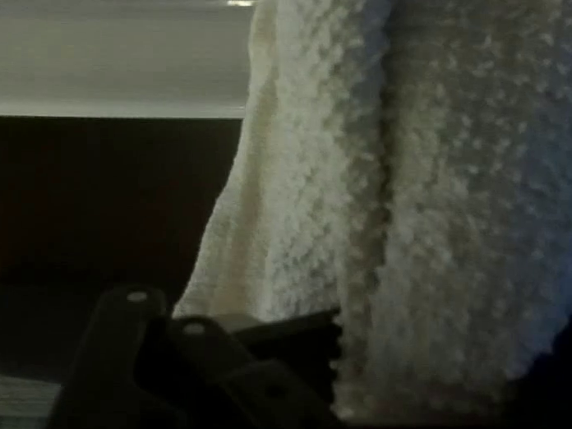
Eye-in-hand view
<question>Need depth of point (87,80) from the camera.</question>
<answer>43.6 cm</answer>
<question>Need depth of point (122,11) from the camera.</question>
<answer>45.9 cm</answer>
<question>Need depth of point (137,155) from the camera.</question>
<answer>61.7 cm</answer>
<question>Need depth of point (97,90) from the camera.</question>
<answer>43.1 cm</answer>
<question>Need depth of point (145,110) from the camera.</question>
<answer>42.5 cm</answer>
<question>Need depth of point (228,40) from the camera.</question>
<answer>44.8 cm</answer>
